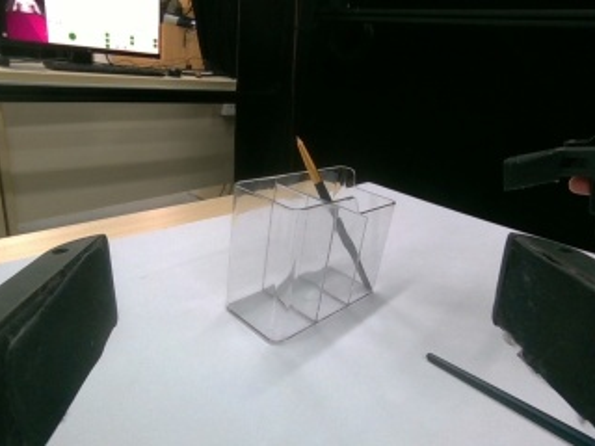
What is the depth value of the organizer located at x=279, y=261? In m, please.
0.26 m
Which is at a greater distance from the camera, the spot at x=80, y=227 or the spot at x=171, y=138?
the spot at x=171, y=138
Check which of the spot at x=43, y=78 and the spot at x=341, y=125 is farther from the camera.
the spot at x=341, y=125
